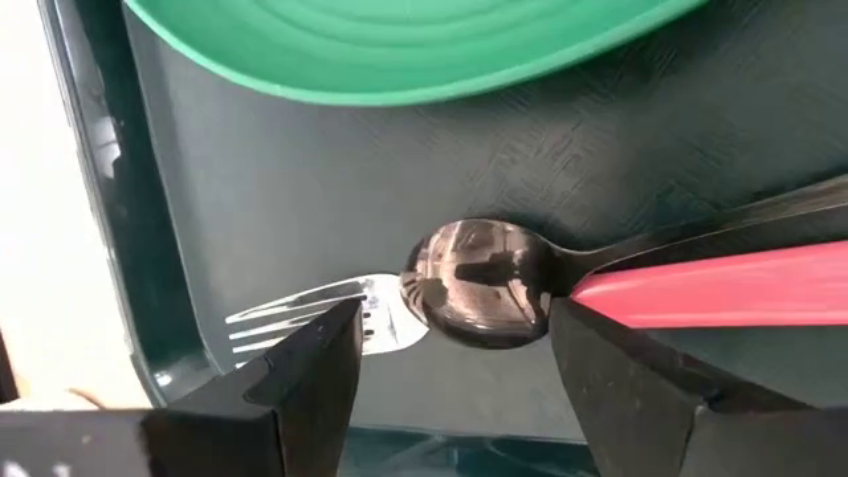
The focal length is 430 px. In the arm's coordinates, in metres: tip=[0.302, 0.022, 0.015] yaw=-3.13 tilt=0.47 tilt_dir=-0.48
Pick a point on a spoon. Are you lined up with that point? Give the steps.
Spoon: at (480, 280)
Spot straight below the gripper: (477, 308)
Offset right in the picture ≈ 0.000 m
Offset up in the picture ≈ 0.008 m
Picture right, in the arm's axes = (cos(yaw), sin(yaw)) = (cos(-3.13), sin(-3.13)) = (-1.000, -0.012)
Picture up, in the arm's axes = (-sin(yaw), cos(yaw)) = (0.012, -1.000)
Move = offset right * picture right + offset up * picture up = 0.000 * (-1.000, -0.012) + 0.008 * (0.012, -1.000) = (0.000, -0.008) m
Goal = tip + move = (0.302, 0.022) + (0.000, -0.008) = (0.302, 0.014) m
Length of the move = sqrt(0.000^2 + (-0.008)^2) = 0.008 m
Lined up (within 0.02 m)? 0.008 < 0.02, so yes
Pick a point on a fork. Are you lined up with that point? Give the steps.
Fork: at (722, 284)
Spot straight below the gripper: (477, 308)
Offset right in the picture ≈ 0.057 m
Offset up in the picture ≈ 0.010 m
Picture right, in the arm's axes = (cos(yaw), sin(yaw)) = (cos(-3.13), sin(-3.13)) = (-1.000, -0.012)
Picture up, in the arm's axes = (-sin(yaw), cos(yaw)) = (0.012, -1.000)
Move = offset right * picture right + offset up * picture up = 0.057 * (-1.000, -0.012) + 0.010 * (0.012, -1.000) = (-0.057, -0.011) m
Goal = tip + move = (0.302, 0.022) + (-0.057, -0.011) = (0.245, 0.011) m
Length of the move = sqrt((-0.057)^2 + (-0.011)^2) = 0.058 m
Lined up (within 0.02 m)? 0.058 >= 0.02, so no
